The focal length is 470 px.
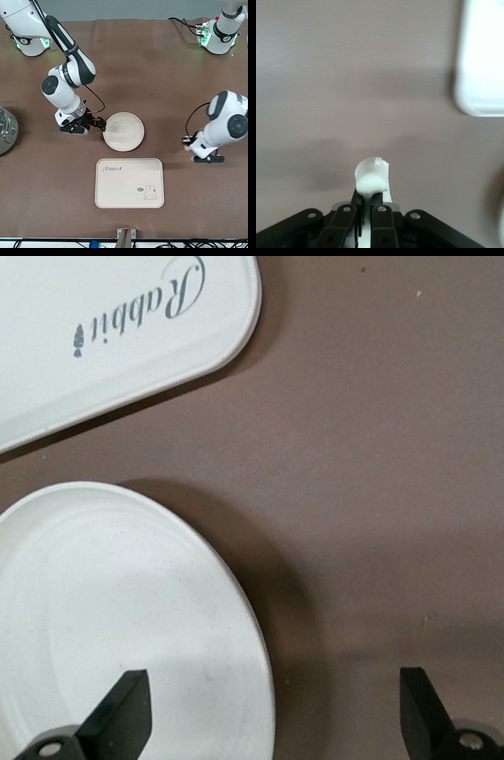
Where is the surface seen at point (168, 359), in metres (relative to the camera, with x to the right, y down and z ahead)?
(-0.040, -0.072, 0.234)

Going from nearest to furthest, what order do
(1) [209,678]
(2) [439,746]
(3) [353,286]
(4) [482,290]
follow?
(2) [439,746] → (4) [482,290] → (3) [353,286] → (1) [209,678]

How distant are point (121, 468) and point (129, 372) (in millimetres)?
49

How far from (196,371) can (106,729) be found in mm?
152

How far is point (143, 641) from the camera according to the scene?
0.251 metres

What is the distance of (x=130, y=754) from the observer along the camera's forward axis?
13.8 cm

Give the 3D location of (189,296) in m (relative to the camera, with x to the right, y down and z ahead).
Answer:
(-0.029, -0.100, 0.228)

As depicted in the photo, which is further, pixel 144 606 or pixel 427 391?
pixel 144 606

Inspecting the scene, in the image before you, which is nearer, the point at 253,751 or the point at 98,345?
the point at 253,751

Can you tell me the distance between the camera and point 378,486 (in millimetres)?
195

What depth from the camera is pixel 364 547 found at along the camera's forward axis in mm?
199

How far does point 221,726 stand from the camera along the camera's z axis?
0.230 meters

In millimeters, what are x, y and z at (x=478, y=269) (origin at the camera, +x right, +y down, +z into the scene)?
(87, -92, 172)

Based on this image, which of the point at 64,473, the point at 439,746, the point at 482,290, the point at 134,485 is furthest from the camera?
the point at 64,473

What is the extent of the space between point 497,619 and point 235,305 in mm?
176

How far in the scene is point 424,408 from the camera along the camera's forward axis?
184 mm

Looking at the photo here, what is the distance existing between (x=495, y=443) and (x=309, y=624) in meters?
0.111

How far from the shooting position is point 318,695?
0.213m

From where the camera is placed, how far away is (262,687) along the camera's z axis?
0.209 metres

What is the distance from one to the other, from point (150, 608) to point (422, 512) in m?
0.144

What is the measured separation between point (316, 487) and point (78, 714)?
0.190 m

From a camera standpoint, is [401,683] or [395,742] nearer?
[401,683]

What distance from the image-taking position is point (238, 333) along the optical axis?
0.700 ft
